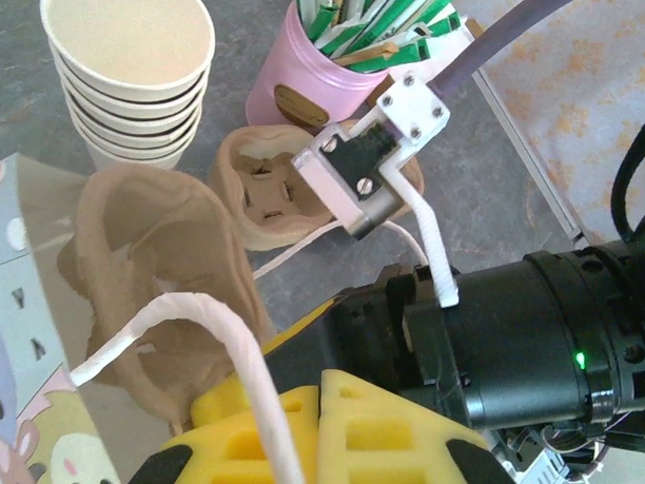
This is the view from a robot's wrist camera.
Comparing point (206, 221) with point (428, 275), the nearer to the camera is point (428, 275).
Point (451, 41) has a depth from the camera of 58.1 cm.
Out of point (446, 232) and point (218, 240), closest to the camera is point (218, 240).
Point (32, 138) sits 36.7 cm from the camera.
The distance of point (218, 240) from point (32, 138) is about 27.3 cm.
From where the picture was taken, point (293, 284) is about 43.3 cm away.
The straight-line distance between point (428, 275) and point (446, 232) is 41.2 cm.
